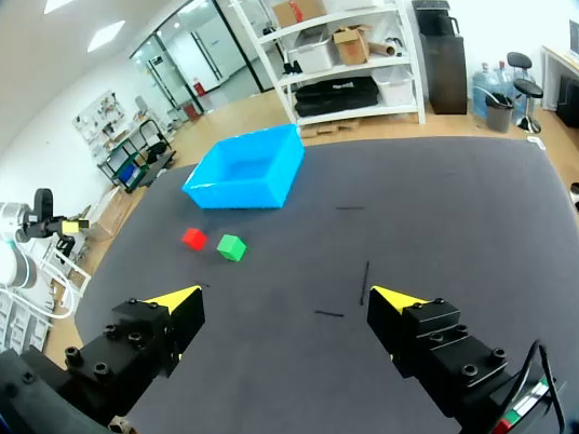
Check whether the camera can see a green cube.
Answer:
yes
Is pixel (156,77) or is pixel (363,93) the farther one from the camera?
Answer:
pixel (156,77)
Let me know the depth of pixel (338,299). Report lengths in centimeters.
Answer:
26.2 centimetres
